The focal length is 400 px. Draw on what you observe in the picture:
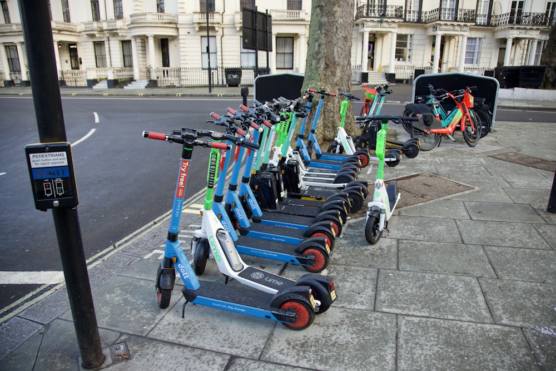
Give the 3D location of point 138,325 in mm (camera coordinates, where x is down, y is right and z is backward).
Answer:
(1149, -1147, -3246)

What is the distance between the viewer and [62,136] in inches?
98.9

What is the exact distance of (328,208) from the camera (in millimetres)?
4715

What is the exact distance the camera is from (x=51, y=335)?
10.3 ft

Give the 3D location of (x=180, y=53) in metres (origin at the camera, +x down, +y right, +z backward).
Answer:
(-10.79, -7.94, -32.41)

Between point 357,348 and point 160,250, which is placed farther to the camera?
point 160,250

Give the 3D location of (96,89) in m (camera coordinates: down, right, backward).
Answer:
(-7.69, -14.60, -31.83)

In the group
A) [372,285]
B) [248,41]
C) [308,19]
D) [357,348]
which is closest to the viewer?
[357,348]

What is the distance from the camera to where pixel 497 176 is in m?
7.17

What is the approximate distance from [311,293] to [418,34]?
35.7 metres

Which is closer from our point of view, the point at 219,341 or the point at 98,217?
the point at 219,341

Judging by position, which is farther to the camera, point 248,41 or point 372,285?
point 248,41

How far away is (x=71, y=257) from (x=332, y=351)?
1.94 m

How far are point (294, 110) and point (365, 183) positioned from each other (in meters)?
1.64

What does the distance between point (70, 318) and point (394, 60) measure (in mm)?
33952

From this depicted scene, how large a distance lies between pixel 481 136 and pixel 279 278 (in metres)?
8.65

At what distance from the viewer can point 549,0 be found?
113 feet

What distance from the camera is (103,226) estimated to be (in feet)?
17.9

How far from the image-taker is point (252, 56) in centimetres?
3234

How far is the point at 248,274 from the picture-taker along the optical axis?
141 inches

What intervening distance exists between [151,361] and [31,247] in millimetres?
2945

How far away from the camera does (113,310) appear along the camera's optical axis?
3.44 metres

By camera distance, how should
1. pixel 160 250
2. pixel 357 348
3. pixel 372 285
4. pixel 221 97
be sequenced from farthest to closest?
pixel 221 97, pixel 160 250, pixel 372 285, pixel 357 348
